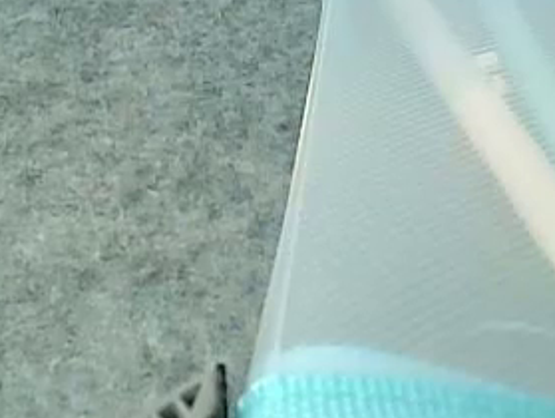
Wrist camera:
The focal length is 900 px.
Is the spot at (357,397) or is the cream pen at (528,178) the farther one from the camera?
cream pen at (528,178)
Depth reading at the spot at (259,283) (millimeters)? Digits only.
207
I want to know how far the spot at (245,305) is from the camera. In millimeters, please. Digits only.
205
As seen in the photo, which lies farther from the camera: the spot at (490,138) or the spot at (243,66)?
spot at (243,66)
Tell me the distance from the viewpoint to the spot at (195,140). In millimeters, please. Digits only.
233
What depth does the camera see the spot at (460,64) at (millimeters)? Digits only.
217
